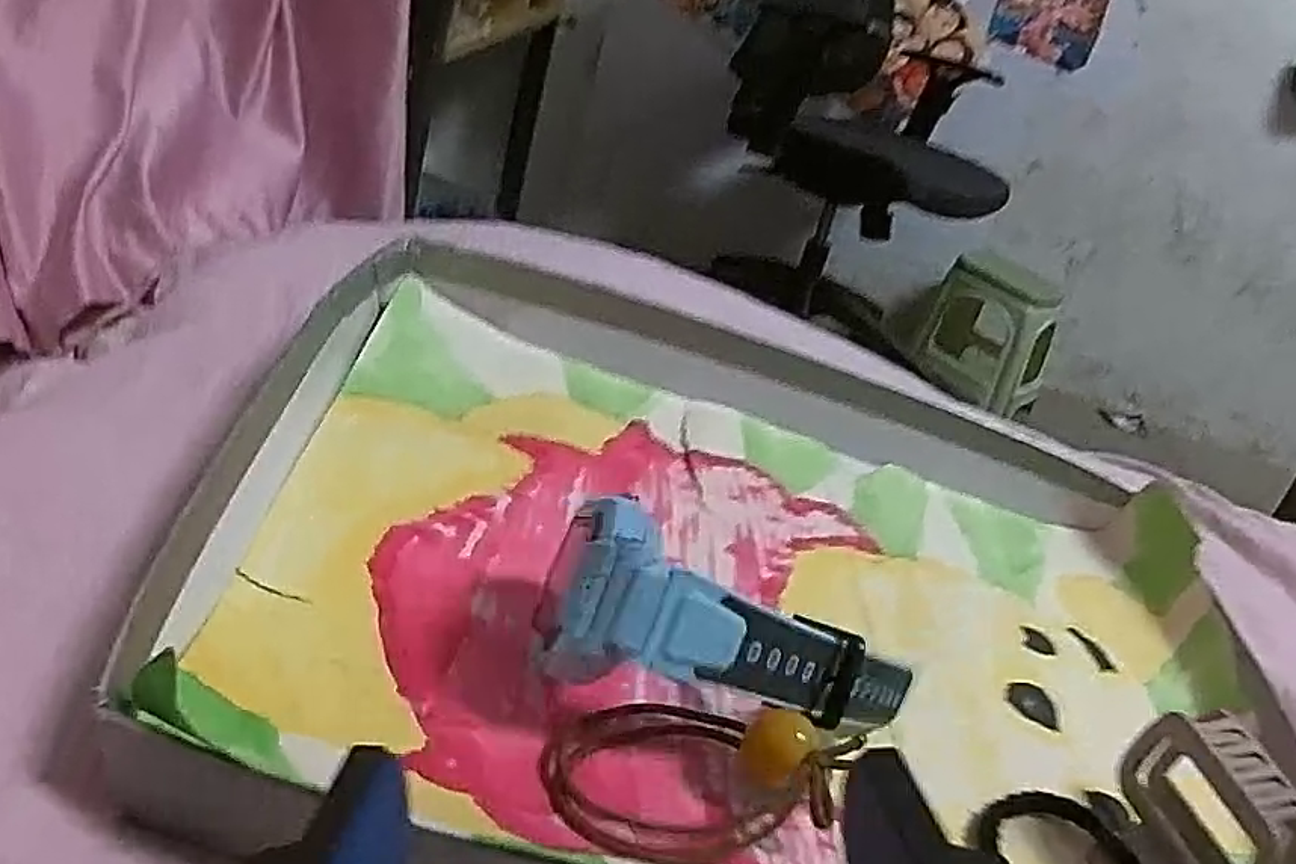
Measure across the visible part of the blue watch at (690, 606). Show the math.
True span ~ 7.4 cm
Edge pixels: (549, 581), (857, 636)
Span in the image = sqrt((857 - 549)**2 + (636 - 581)**2) = 313 px
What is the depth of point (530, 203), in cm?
202.4
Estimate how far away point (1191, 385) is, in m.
2.138
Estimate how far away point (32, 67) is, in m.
0.525
